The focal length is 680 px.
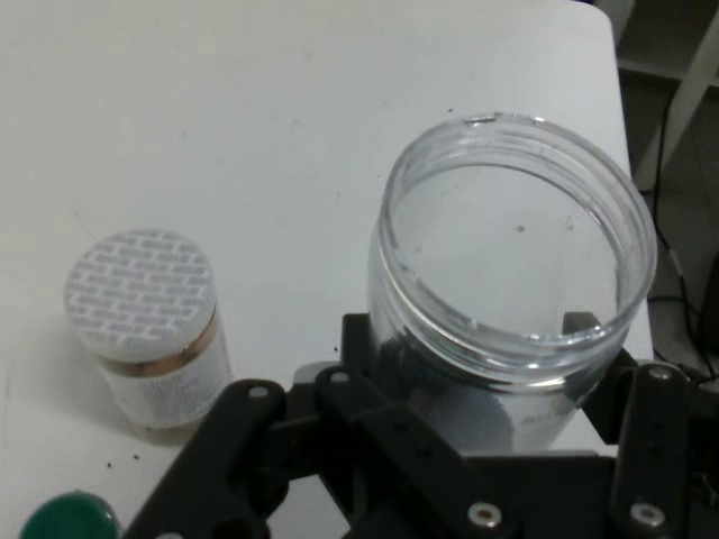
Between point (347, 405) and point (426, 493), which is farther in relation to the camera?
point (347, 405)

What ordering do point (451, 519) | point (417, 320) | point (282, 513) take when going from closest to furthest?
point (451, 519)
point (417, 320)
point (282, 513)

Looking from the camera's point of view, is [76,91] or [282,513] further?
[76,91]

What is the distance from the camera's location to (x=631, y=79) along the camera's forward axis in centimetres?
144.7

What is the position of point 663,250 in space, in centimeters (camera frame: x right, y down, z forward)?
(52.0, -3.1, 117.8)

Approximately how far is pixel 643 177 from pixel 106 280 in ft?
3.753

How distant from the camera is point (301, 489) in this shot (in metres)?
0.373

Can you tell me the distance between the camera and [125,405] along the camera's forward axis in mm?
343

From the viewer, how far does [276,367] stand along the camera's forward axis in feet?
1.359

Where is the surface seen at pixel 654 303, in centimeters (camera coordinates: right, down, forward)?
(48.2, 5.8, 112.4)

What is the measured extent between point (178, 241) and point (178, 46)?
0.323 m

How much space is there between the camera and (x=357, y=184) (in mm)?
505

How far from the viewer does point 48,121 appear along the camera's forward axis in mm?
523

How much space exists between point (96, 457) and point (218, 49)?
1.172ft

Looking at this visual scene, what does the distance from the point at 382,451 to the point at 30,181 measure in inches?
17.98

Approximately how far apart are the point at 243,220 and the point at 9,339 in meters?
0.164

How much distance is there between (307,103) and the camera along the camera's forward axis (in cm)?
55.2

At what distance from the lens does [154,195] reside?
0.487 metres

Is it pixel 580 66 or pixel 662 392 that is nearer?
pixel 662 392

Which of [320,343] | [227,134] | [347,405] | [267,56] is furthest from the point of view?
[267,56]

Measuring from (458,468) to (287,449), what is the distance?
0.045 meters

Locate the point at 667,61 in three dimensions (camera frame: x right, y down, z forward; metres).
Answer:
(0.538, -0.364, 1.202)

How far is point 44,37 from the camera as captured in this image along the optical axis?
579 millimetres
